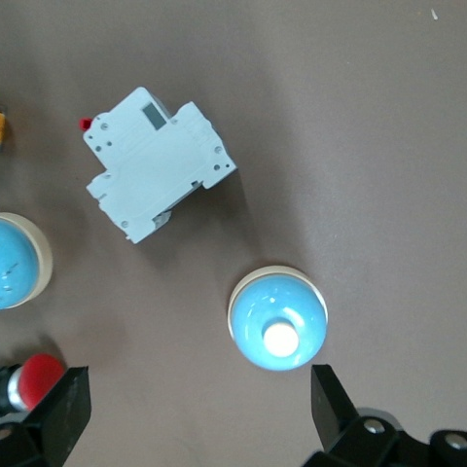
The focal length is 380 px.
<question>Which sideways nudge to the grey breaker at pixel <160, 161> is the risky one with the red push-button at pixel <22, 384> nearby, left or right from the camera's view?</question>
<answer>Left</answer>
<question>If I want to set a napkin beside the red push-button at pixel <22, 384> on the side away from the grey breaker at pixel <160, 161>, which side of the red push-button at pixel <22, 384> is that in the image, left or right?</question>
<answer>Left</answer>
